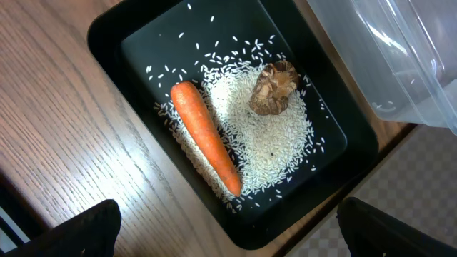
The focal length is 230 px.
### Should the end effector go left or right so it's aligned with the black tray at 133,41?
left

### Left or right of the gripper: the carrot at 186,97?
left

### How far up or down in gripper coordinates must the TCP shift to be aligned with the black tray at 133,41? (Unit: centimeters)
4.7 up

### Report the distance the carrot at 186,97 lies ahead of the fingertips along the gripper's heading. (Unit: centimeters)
14.6

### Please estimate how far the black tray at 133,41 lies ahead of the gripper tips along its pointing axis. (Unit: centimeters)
19.1

